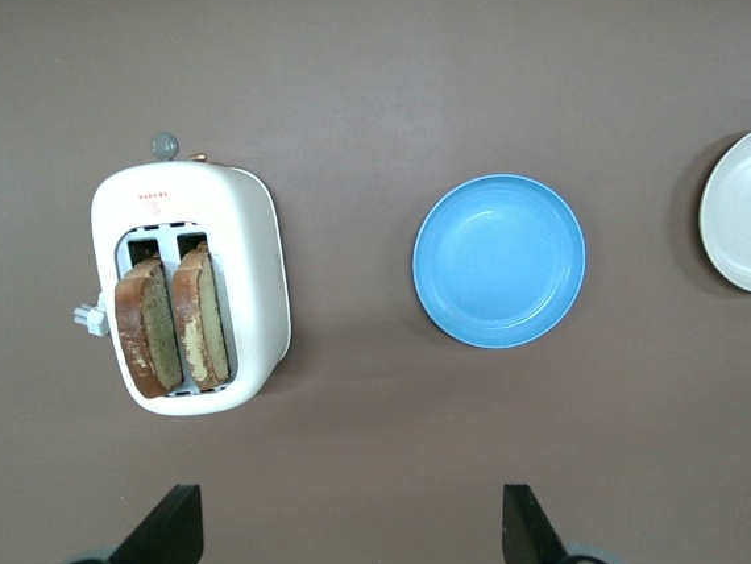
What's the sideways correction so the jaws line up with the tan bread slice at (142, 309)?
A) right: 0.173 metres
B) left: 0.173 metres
B)
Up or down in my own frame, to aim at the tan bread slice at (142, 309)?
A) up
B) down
A)
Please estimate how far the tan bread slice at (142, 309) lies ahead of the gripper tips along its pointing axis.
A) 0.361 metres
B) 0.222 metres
B)
